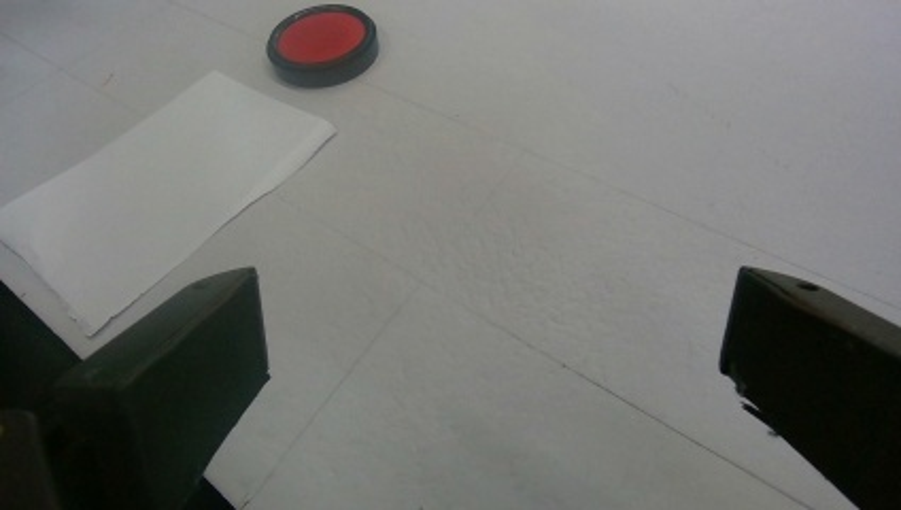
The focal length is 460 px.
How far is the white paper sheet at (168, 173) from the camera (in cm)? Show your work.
True span ≈ 14.8 cm
Edges: (40, 277), (265, 96)
Apparent span = √((265 − 40)² + (277 − 96)²) = 289 px
Distance from the camera = focal length × true span ÷ apparent span = 460 × 14.8 ÷ 289 = 23.6 cm
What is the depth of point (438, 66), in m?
0.282
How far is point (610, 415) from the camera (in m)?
0.168
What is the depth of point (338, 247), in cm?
21.6
